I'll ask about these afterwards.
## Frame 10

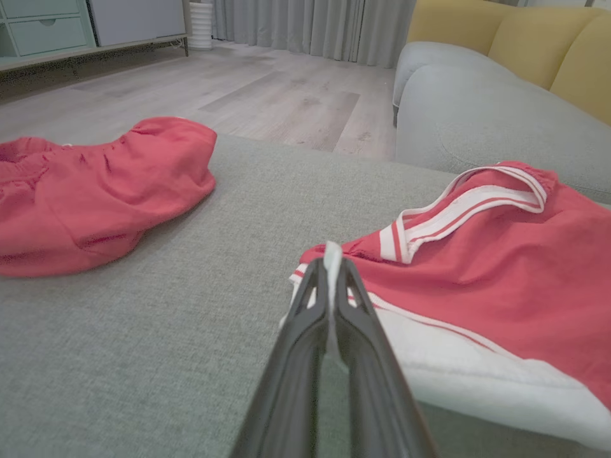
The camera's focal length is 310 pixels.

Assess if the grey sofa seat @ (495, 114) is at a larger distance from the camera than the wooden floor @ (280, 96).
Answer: Nope
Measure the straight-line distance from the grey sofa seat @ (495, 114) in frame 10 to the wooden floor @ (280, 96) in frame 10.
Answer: 1.51 meters
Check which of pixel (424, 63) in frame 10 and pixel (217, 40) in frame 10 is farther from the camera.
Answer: Pixel (217, 40) in frame 10
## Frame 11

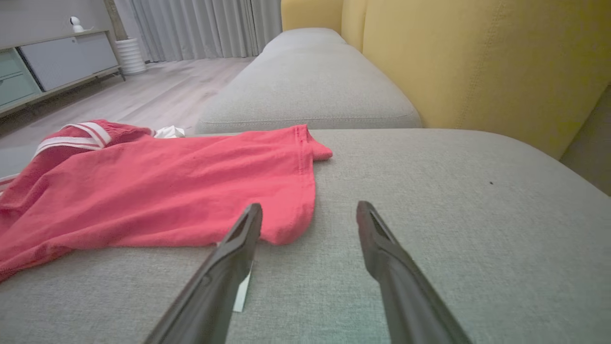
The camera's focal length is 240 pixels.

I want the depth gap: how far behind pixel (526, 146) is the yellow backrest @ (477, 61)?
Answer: 0.08 meters
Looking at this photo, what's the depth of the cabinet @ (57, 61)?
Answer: 1.74 meters
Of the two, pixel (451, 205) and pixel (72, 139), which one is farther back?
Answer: Pixel (72, 139)
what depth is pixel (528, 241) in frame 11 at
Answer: 0.19 meters
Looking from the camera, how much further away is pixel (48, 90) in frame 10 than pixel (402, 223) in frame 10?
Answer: 1.45 meters
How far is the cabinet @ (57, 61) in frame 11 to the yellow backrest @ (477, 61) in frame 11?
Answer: 2.75 meters
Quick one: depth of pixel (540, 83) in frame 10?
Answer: 1.35 meters
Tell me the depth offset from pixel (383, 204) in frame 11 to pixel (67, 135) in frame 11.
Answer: 0.05 meters
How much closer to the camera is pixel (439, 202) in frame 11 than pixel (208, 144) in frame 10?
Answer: 0.06 meters
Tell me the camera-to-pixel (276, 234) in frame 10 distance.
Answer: 0.23 meters
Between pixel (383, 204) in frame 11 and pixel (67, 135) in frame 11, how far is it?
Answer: 0.37 meters
